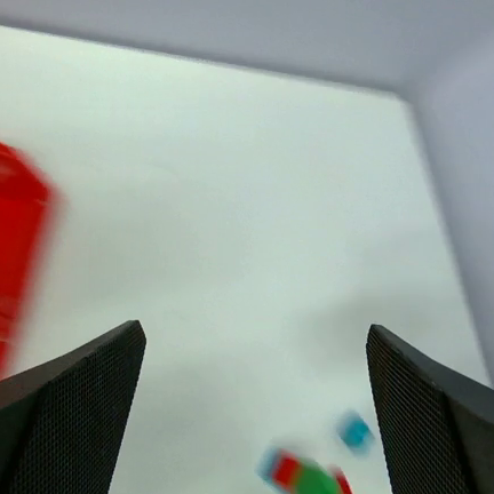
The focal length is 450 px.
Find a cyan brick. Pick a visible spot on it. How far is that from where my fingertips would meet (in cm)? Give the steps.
Where the fingertips would meet: pixel (252, 330), depth ≈ 14.9 cm
Cyan brick: pixel (355, 432), depth ≈ 55.5 cm
Ahead = object depth − fingertip depth = 55.5 − 14.9 = 40.6 cm
Right of the fingertips ≈ 11.1 cm
Down from the fingertips ≈ 17.6 cm
Total distance = √(ahead² + right² + down²) = √(40.6² + 11.1² + 17.6²) = 45.6 cm
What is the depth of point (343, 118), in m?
0.712
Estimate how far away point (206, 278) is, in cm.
49.9
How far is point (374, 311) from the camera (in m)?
0.649
